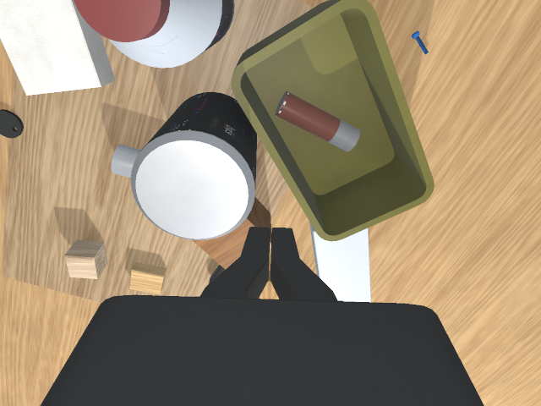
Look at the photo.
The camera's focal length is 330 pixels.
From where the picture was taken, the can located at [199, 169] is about 7 inches away.
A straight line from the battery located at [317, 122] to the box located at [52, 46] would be 8 inches long.
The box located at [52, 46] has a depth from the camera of 9 inches.
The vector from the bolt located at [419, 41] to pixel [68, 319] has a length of 19 inches.
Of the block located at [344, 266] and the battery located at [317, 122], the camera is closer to the battery.
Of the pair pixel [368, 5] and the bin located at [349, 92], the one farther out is the bin located at [349, 92].
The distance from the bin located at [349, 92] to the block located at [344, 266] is 6 inches.
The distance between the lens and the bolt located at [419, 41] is 10 inches.
